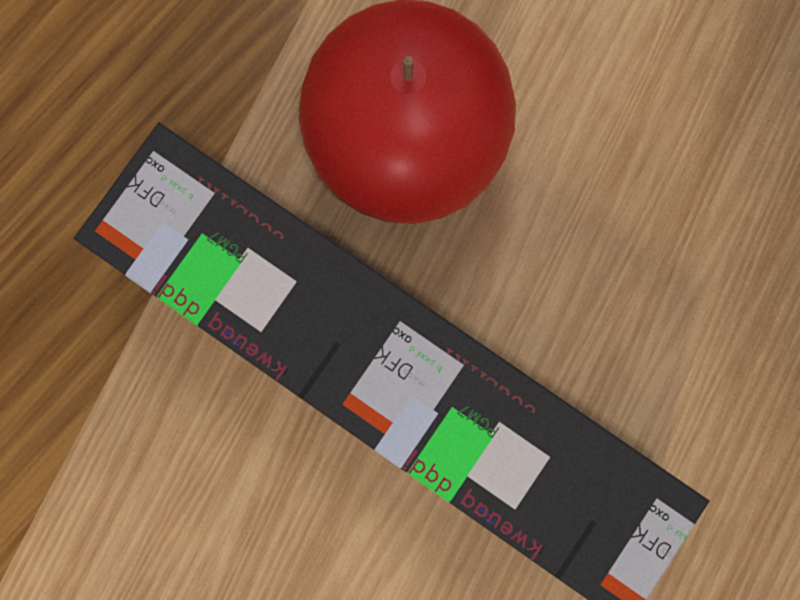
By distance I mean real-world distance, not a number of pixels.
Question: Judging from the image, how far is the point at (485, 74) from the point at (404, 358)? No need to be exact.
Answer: 9 centimetres

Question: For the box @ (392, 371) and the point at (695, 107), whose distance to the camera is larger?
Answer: The point at (695, 107)

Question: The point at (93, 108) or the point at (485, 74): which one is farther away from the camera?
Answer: The point at (93, 108)

